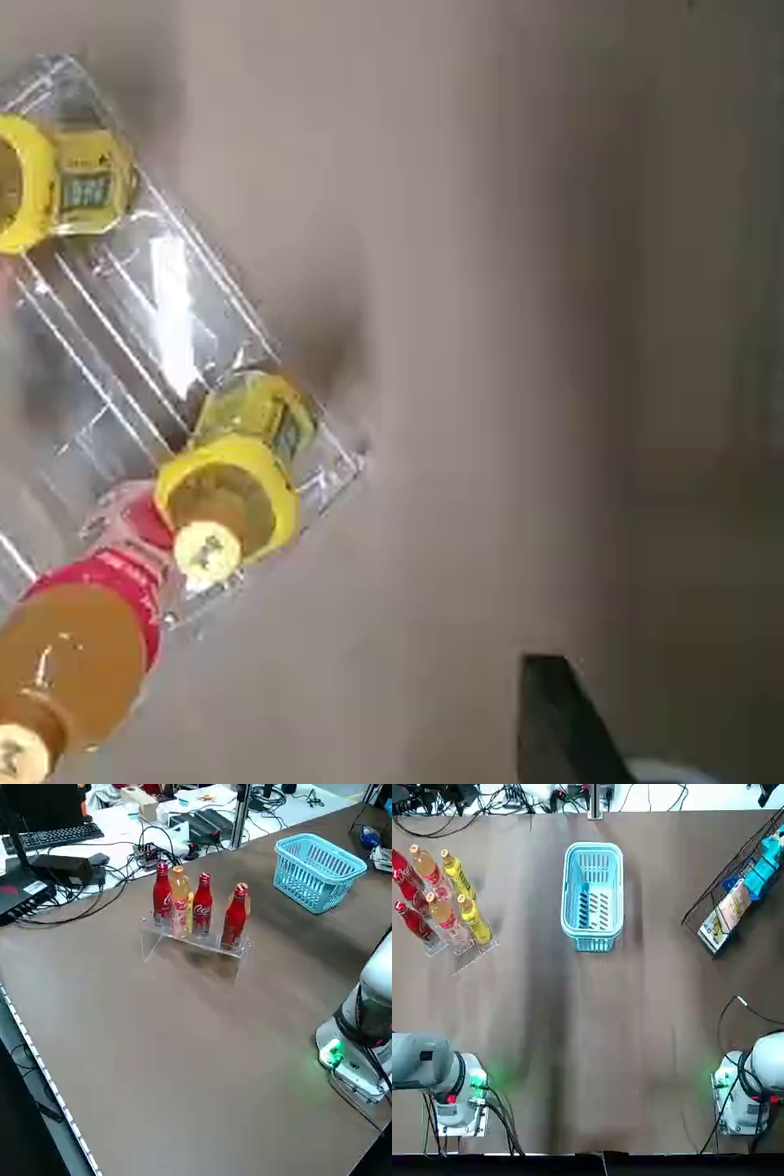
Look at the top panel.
proximity winner point (x=539, y=287) vs point (x=128, y=528): Point (x=128, y=528)
depth reading for point (x=759, y=83): 552 mm
depth reading for point (x=586, y=495): 610 mm
viewer distance to point (x=20, y=754): 317 mm
